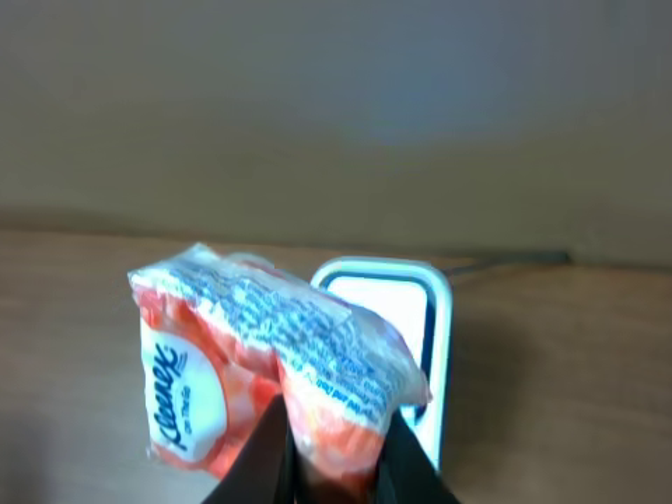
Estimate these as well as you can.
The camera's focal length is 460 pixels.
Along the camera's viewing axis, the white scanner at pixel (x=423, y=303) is 262 mm out.
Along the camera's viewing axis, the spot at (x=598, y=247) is 317 mm out.
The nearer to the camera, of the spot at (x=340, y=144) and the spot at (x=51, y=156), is the spot at (x=340, y=144).
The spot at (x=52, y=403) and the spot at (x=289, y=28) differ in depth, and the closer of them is the spot at (x=289, y=28).
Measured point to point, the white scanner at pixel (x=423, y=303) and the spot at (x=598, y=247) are 149 mm apart.
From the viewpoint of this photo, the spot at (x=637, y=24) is 185 mm away.
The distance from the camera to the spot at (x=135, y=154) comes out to 353 mm.
